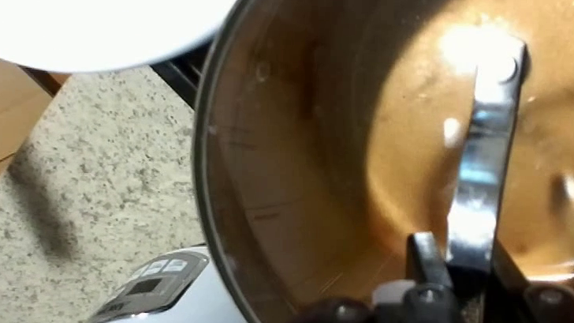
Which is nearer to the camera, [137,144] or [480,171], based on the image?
[480,171]

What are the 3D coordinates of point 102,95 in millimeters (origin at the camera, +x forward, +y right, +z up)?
(531, -159, 56)

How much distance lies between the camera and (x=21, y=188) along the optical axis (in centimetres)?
61.1

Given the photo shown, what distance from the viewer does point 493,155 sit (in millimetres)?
146

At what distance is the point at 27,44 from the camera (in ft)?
1.009

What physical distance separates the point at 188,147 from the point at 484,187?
402 mm

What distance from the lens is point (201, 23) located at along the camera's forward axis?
266 millimetres

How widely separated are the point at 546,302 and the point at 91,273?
0.581 metres

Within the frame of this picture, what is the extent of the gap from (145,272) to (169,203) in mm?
75

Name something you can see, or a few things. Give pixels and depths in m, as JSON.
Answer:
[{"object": "arched metal handle", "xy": [486, 153], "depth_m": 0.147}]

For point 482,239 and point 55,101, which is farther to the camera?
point 55,101

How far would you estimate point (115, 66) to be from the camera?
0.941 ft

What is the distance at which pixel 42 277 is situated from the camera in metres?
0.658

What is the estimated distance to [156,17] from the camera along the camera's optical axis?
281 millimetres

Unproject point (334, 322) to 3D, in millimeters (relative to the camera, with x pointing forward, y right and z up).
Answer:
(114, 10, -32)

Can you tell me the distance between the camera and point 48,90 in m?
1.553

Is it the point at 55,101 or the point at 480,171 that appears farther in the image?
the point at 55,101

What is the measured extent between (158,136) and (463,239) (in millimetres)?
417
